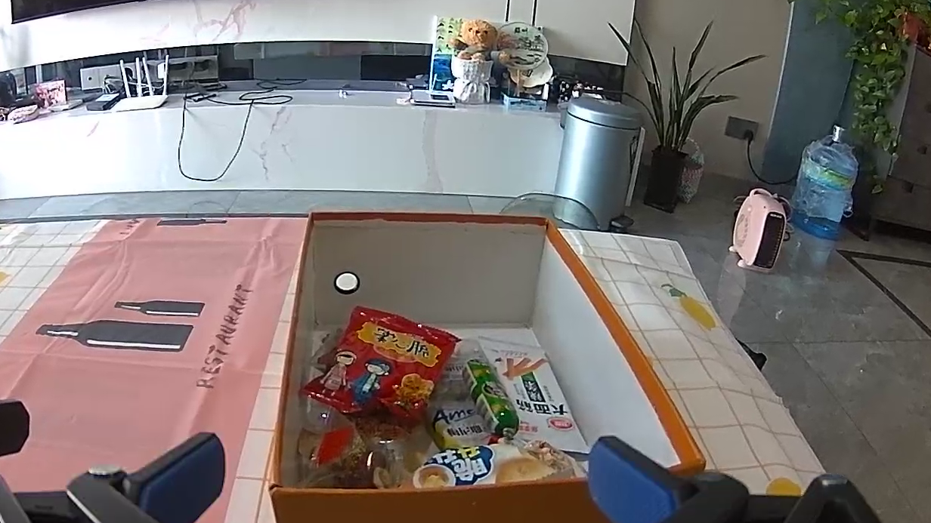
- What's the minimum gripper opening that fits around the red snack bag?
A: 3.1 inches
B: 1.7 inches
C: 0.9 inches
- A
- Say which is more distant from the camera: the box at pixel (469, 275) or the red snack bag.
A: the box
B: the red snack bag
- A
